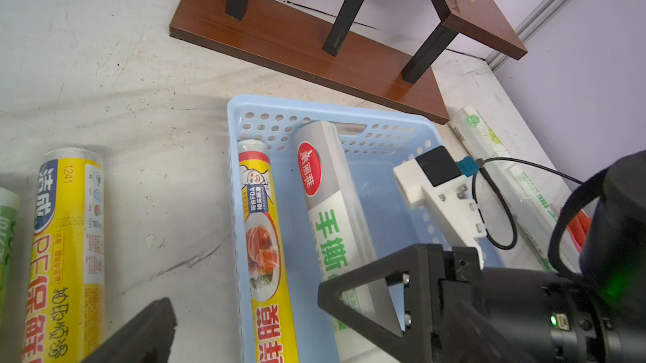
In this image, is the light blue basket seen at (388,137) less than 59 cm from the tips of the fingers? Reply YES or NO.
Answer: YES.
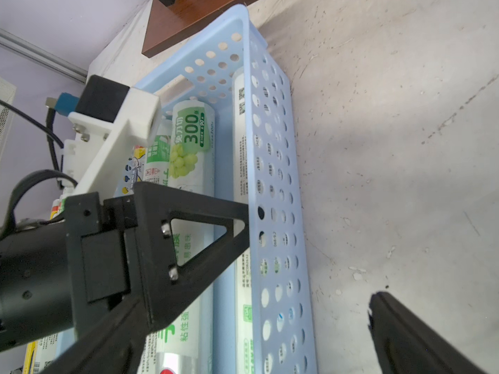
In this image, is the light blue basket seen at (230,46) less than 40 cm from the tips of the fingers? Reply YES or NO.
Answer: YES.
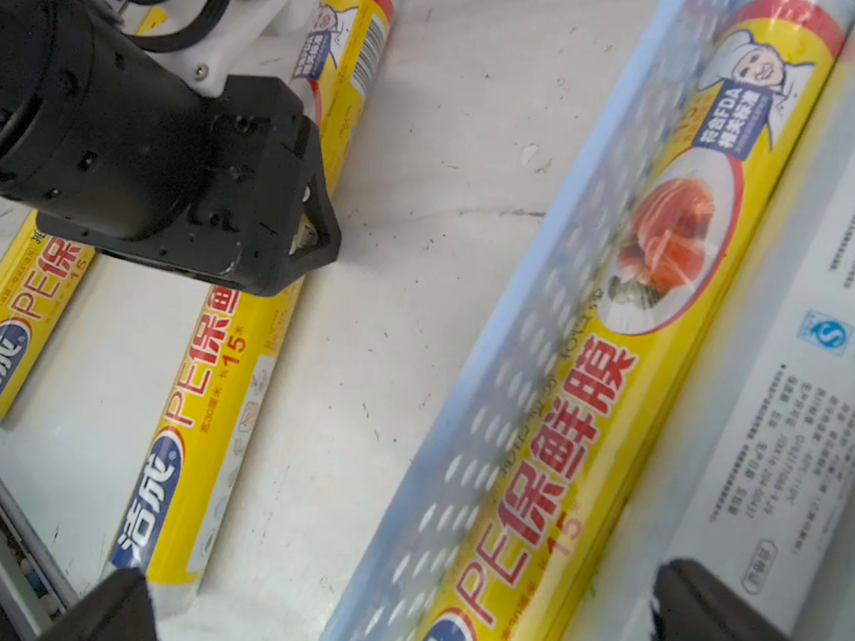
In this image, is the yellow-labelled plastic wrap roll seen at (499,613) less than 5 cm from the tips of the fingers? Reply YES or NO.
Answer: NO.
